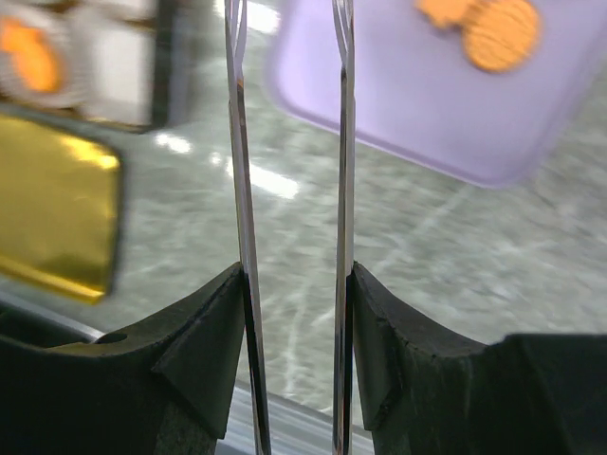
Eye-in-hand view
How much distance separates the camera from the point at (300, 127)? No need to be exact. Estimated at 12 inches.
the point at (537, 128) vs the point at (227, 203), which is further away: It would be the point at (227, 203).
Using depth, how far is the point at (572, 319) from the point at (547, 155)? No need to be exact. Roughly 6 inches.
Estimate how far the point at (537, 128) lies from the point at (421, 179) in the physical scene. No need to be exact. I get 4 inches.
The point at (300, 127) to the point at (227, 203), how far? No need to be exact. About 4 inches apart.
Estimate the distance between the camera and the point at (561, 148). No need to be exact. The point at (561, 148) sits about 11 inches away.
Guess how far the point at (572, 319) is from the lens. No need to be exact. The depth is 13 inches.
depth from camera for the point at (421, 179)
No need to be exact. The point at (421, 179) sits about 12 inches away.
